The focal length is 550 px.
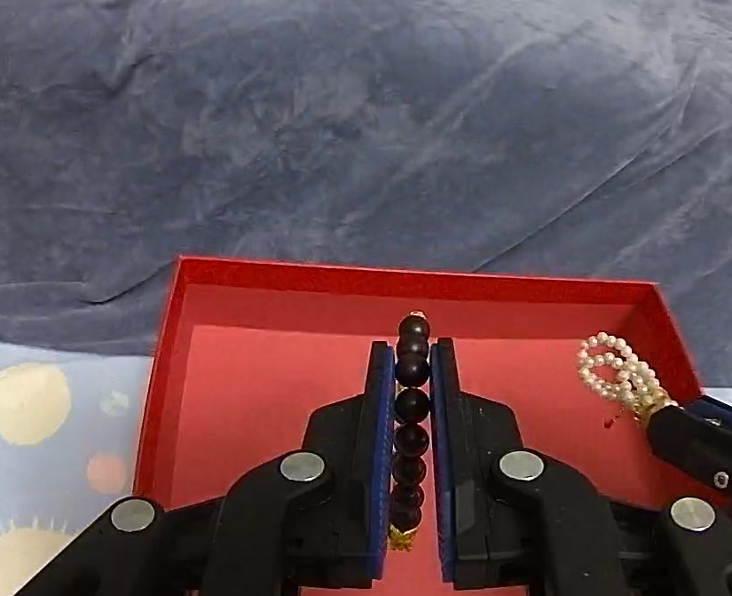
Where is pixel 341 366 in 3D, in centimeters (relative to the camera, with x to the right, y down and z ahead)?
(-1.2, 3.3, 26.5)

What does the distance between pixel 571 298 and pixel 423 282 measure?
0.261 ft

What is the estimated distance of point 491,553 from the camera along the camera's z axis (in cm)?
7.1

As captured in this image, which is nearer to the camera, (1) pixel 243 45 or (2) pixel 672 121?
(1) pixel 243 45

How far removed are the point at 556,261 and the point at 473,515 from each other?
2.160ft

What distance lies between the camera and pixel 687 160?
624mm

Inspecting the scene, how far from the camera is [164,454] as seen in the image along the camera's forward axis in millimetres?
203

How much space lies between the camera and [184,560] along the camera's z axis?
0.073 metres

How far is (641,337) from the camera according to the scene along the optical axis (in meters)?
0.271

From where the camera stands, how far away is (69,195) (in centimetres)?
63.4

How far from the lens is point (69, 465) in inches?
8.25

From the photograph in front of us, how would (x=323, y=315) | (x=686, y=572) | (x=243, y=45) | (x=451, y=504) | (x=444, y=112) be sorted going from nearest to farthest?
(x=686, y=572), (x=451, y=504), (x=323, y=315), (x=243, y=45), (x=444, y=112)

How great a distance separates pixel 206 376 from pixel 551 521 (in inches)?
8.07

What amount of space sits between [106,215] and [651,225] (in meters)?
0.725

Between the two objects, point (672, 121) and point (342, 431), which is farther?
point (672, 121)

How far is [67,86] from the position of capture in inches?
21.02

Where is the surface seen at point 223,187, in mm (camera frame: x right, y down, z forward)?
(-169, -125, 621)
